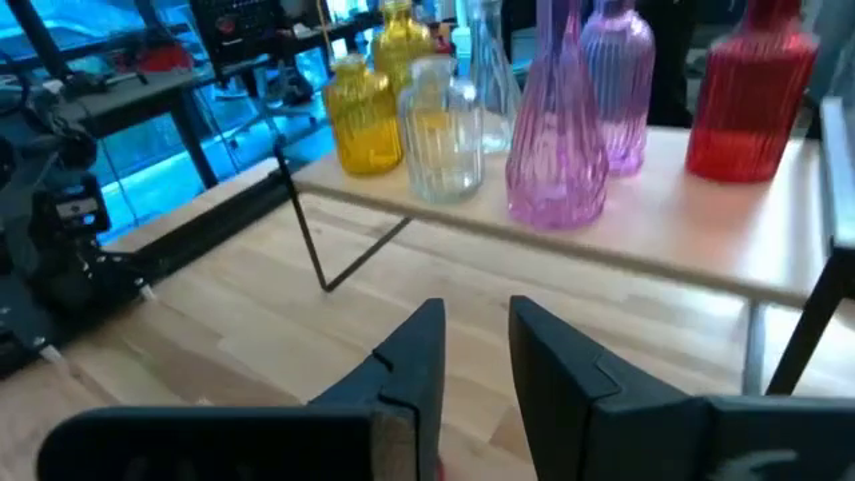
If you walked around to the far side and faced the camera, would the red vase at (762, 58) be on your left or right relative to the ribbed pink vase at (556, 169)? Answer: left
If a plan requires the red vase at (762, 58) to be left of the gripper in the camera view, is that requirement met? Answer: no
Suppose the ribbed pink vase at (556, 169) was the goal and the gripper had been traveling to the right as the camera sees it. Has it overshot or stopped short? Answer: stopped short
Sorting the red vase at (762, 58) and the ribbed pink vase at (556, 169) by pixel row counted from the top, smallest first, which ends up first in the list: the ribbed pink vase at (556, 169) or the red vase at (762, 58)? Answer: the red vase
